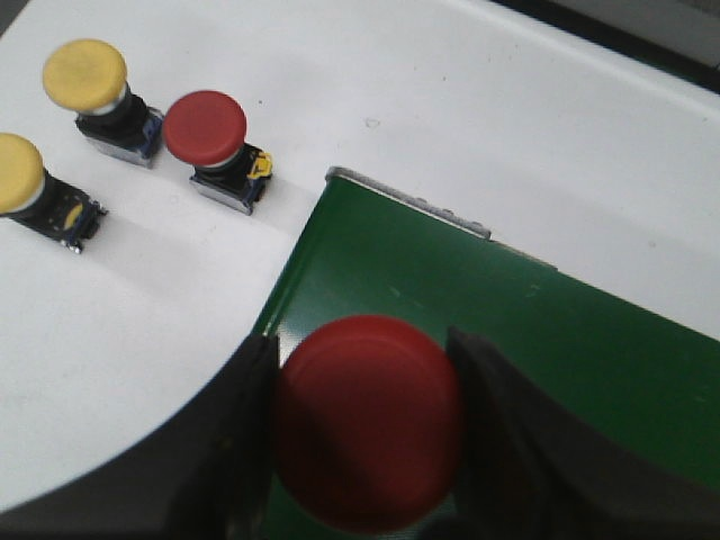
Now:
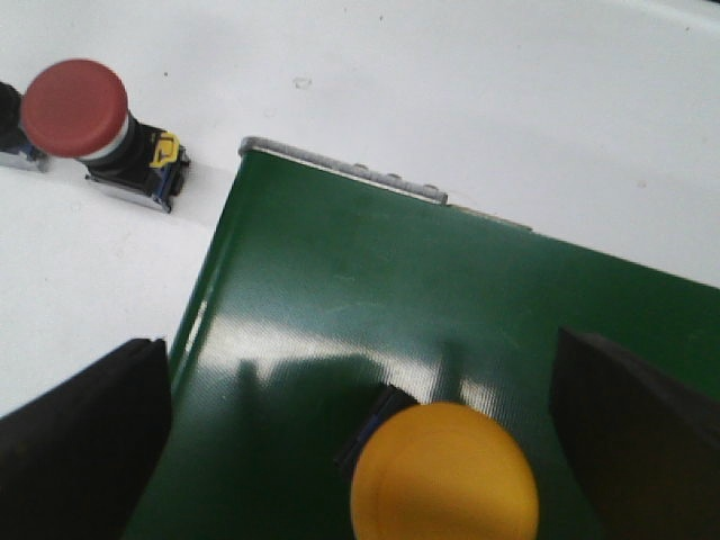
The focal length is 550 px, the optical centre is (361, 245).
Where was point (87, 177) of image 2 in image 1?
[191, 178]
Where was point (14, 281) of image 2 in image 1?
[116, 256]
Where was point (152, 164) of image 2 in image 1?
[249, 176]
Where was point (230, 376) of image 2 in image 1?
hidden
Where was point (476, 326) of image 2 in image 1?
[499, 342]
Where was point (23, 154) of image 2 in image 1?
[139, 153]
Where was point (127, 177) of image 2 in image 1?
[229, 183]
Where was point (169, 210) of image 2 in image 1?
[250, 213]
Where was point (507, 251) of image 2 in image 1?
[532, 285]
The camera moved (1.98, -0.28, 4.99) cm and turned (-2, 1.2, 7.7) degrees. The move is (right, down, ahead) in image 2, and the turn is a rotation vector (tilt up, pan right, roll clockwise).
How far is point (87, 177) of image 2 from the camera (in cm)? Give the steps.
Same point in image 1: (191, 178)
Lens distortion: small
Corrected for the turn = (191, 178) rotated by (2, -1.2, -7.7) degrees = (169, 182)
Parallax in x = 169 − 87 = 82 px
Pixels from centre = 169 − 361 = -192 px
Depth = (focal length × move right − pixels from centre × move ahead) / parallax = (550 × 1.98 − (-192) × 4.99) / 82 = (1089 − (-958.08)) / 82 = 2047.08 / 82 = 25.0 cm
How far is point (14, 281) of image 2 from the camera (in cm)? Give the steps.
Same point in image 1: (116, 256)
Lens distortion: small
Corrected for the turn = (116, 256) rotated by (2, -1.2, -7.7) degrees = (105, 271)
Parallax in x = 105 − 14 = 91 px
Pixels from centre = 105 − 361 = -256 px
Depth = (focal length × move right − pixels from centre × move ahead) / parallax = (550 × 1.98 − (-256) × 4.99) / 91 = (1089 − (-1277.44)) / 91 = 2366.44 / 91 = 26.0 cm
